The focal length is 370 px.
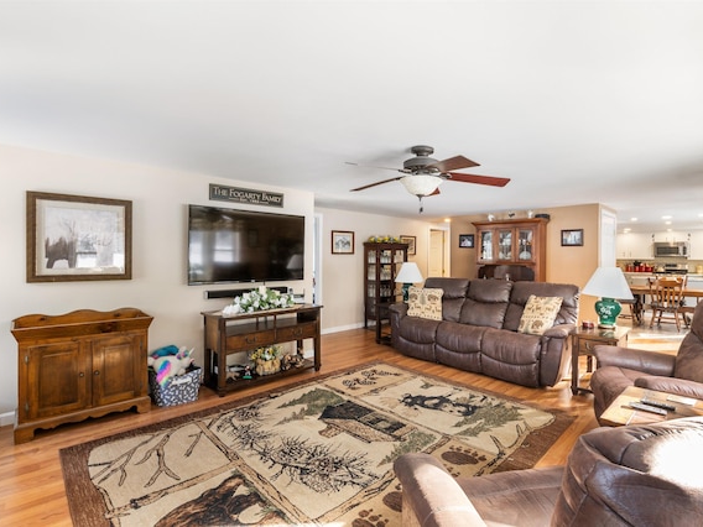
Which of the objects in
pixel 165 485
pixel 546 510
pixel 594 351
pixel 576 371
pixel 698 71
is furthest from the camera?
pixel 576 371

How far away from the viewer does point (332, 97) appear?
2.07 metres

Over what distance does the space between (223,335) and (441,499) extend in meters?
2.93

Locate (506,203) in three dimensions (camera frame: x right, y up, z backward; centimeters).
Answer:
(249, 96, -579)

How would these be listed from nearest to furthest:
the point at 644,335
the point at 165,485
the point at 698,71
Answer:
the point at 698,71 → the point at 165,485 → the point at 644,335

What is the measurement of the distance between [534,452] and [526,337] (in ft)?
5.41

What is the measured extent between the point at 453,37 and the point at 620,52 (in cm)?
76

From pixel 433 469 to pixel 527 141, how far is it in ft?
8.17

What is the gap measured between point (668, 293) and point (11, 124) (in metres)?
9.12

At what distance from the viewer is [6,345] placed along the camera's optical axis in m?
3.05

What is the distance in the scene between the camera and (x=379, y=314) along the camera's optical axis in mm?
5770

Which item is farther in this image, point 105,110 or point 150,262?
point 150,262

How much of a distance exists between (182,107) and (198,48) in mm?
730

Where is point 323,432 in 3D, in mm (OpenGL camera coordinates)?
(-211, -1300, -2817)

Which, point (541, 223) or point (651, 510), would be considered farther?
point (541, 223)

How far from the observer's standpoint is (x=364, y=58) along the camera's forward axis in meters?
1.67

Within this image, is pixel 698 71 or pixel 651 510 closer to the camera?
pixel 651 510

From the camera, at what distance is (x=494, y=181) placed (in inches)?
119

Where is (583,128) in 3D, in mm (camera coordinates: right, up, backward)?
(1618, 944, -2516)

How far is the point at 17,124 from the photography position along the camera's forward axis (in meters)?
2.55

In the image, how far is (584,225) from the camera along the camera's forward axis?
19.2ft

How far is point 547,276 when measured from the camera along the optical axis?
6.36 metres

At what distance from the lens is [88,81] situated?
6.33 ft
